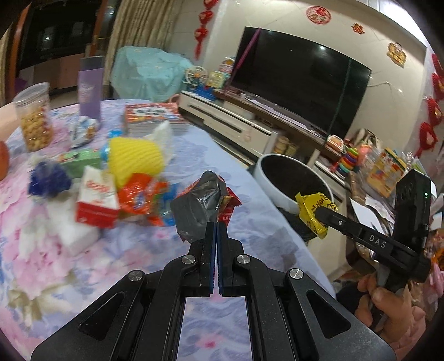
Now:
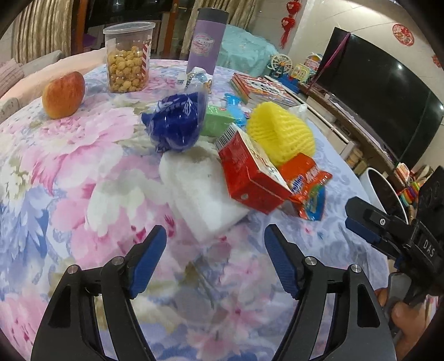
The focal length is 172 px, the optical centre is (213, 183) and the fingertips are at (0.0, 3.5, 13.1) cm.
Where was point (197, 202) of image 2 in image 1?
[60, 229]
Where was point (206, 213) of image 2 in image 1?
[64, 235]
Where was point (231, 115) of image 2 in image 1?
[98, 155]
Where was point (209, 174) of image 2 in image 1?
[68, 209]
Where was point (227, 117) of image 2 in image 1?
[93, 158]
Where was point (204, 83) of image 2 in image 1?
[87, 129]
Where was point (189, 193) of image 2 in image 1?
[56, 224]
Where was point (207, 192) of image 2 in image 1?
[66, 221]
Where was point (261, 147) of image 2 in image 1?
[111, 177]
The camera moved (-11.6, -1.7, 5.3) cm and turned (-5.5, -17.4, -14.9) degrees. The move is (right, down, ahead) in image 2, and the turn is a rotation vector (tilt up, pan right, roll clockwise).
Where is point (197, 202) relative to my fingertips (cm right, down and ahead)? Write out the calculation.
In image 1: (60, 229)
Lens distortion: too large to triangulate
Depth: about 12.0 cm
Right of the camera = (x - centre x) * depth / focal length = (197 - 213) * 12.0 / 172 = -1.1 cm
Down from the camera = (y - centre y) * depth / focal length = (202 - 183) * 12.0 / 172 = 1.3 cm
Offset = (right, down, depth) - fingertips = (-1.1, 1.3, 12.0) - (0.0, 3.5, 13.1) = (-1.1, -2.2, -1.1) cm
Between the fingers? no
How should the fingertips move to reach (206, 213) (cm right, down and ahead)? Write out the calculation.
In image 1: (64, 235)
Lens distortion: too large to triangulate
Depth: about 11.8 cm
Right of the camera = (x - centre x) * depth / focal length = (206 - 213) * 11.8 / 172 = -0.5 cm
Down from the camera = (y - centre y) * depth / focal length = (213 - 183) * 11.8 / 172 = 2.1 cm
Offset = (right, down, depth) - fingertips = (-0.5, 2.1, 11.8) - (0.0, 3.5, 13.1) = (-0.5, -1.4, -1.3) cm
Between the fingers? maybe
